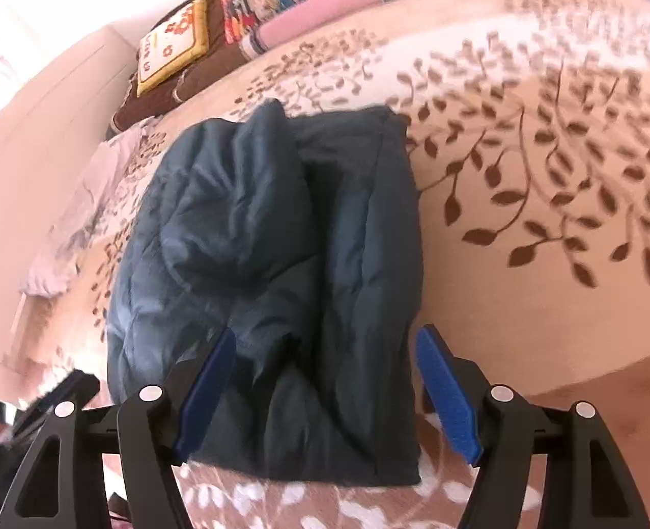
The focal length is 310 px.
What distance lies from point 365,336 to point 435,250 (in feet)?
0.431

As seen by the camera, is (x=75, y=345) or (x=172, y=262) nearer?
(x=172, y=262)

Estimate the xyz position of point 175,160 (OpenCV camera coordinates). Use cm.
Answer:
(-11.9, -8.2, 22.0)

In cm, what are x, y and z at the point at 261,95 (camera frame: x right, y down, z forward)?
(-12.9, -34.1, 56.3)

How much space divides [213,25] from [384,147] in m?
1.155

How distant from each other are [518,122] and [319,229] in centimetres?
24.6

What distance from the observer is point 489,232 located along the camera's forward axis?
0.223 metres

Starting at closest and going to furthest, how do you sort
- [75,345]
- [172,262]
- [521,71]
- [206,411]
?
[206,411], [172,262], [521,71], [75,345]

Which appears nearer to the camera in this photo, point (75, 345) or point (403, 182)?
point (403, 182)

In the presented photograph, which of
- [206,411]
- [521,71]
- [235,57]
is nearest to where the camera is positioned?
[206,411]

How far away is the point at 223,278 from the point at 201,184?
0.068m

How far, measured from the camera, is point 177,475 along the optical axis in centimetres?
24.8

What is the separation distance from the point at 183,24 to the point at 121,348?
1.214 metres

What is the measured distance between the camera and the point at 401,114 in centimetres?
33.5

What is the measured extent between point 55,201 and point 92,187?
0.296 metres

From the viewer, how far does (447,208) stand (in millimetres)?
251

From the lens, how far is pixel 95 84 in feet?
3.263

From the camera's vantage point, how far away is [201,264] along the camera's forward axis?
0.572 feet

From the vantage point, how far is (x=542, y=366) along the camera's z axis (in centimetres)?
16.3

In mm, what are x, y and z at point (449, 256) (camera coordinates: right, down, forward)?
(96, -6, 231)

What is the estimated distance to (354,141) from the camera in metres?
0.208

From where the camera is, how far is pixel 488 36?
0.343m

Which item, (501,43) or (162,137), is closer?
(501,43)
